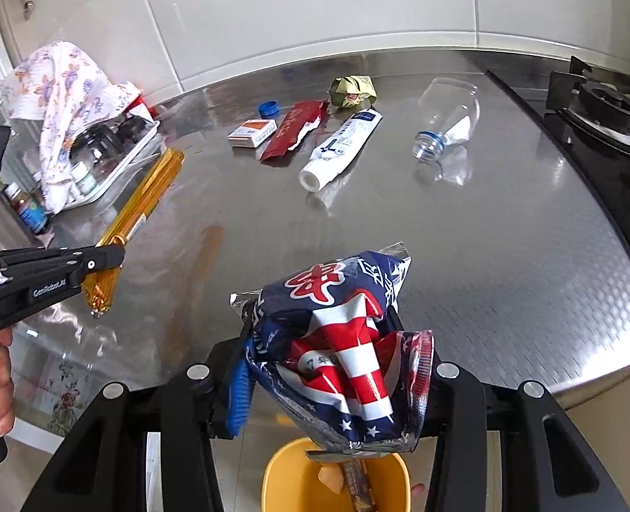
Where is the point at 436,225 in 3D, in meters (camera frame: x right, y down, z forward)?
(0.093, -0.023, 0.218)

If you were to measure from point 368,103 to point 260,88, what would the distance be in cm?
23.5

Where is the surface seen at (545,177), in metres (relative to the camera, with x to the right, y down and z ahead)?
(0.223, -0.073, 0.221)

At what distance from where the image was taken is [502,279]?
0.579 feet

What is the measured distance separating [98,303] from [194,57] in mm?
500

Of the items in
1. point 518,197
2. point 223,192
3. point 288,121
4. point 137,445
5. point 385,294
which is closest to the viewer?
point 137,445

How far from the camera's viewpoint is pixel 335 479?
48.2 centimetres

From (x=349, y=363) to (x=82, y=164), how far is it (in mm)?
542

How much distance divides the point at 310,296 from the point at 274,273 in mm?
131

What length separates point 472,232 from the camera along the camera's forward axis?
206mm

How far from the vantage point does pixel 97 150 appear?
0.42m

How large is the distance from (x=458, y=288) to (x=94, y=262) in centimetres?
24.6

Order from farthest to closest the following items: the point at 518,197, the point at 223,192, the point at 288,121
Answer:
the point at 288,121, the point at 223,192, the point at 518,197

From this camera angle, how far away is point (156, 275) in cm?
25.6

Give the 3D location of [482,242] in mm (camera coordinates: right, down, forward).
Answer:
(124, -8, 198)

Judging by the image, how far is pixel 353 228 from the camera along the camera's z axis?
0.24 meters

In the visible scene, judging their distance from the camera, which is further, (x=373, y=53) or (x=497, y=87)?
(x=373, y=53)

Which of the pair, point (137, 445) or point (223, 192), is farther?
point (223, 192)

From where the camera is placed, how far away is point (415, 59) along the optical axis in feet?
1.34

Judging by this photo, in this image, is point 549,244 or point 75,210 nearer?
point 549,244

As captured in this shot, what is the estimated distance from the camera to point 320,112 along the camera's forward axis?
1.192 feet

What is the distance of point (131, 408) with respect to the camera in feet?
0.21

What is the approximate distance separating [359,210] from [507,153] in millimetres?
176
